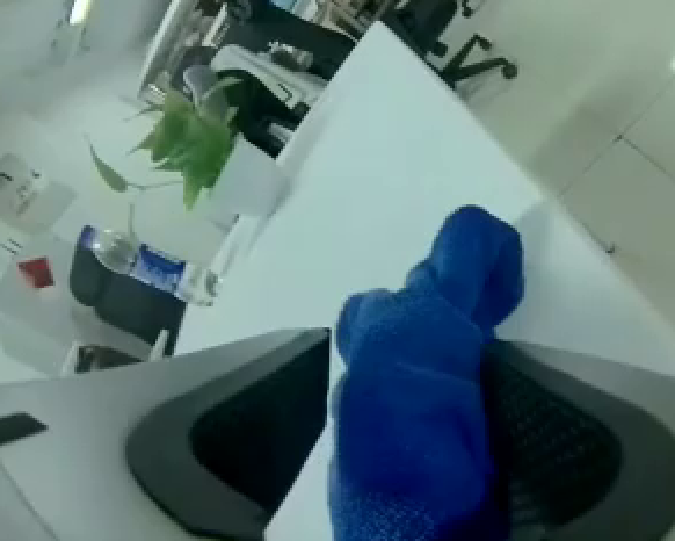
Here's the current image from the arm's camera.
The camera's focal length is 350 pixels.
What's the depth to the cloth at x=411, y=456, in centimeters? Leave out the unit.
9.1
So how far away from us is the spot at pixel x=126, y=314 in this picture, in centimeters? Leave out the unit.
163.0
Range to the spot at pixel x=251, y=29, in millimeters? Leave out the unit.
1207
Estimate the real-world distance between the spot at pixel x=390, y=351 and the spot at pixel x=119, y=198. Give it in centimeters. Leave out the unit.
305.3
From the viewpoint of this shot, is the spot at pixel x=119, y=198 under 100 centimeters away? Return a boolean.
false
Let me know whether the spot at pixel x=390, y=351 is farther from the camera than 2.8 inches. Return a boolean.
true
